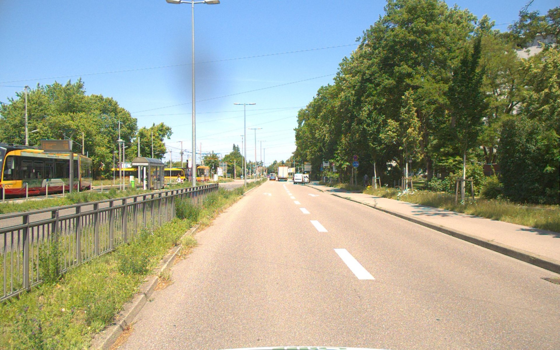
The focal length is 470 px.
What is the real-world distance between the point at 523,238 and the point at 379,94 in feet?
93.2

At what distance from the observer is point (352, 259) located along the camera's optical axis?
8.74m

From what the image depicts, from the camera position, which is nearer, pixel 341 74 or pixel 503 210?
pixel 503 210

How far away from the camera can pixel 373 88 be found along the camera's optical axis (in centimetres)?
3859

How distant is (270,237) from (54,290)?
6.38 meters

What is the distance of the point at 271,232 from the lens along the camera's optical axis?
12.6 m

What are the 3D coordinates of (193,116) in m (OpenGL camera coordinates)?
(-3.94, 2.29, -20.36)

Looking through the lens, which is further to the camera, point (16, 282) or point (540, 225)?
point (540, 225)

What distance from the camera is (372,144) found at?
123 feet

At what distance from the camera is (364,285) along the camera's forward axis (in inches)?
262

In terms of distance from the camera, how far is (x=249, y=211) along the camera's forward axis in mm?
19649

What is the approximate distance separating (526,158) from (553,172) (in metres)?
1.30

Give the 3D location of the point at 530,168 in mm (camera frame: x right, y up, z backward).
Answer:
(11410, 157, -21872)

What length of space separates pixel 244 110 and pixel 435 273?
43633mm

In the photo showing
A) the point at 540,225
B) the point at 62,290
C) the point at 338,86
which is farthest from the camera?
the point at 338,86

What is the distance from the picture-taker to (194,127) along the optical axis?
804 inches

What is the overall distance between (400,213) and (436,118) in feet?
81.0

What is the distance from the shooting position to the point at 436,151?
124 feet

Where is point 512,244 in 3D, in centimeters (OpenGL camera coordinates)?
(482, -146, -994)

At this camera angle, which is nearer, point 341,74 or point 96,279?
point 96,279

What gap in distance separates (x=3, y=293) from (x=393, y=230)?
10.2 meters

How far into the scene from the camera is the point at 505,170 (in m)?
23.7

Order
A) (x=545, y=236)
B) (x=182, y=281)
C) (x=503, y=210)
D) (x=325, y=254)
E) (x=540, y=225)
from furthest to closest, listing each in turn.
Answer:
1. (x=503, y=210)
2. (x=540, y=225)
3. (x=545, y=236)
4. (x=325, y=254)
5. (x=182, y=281)
